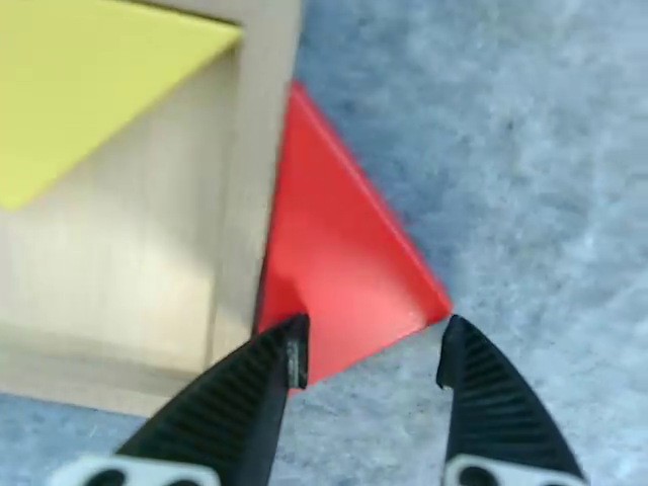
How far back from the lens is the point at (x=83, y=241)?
~11.8 centimetres
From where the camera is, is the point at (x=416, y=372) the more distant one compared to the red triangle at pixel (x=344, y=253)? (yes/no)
yes
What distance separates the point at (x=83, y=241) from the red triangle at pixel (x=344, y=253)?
~6.8 centimetres
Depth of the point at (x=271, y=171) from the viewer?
~10.2 centimetres
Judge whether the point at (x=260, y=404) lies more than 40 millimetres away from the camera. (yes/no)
yes
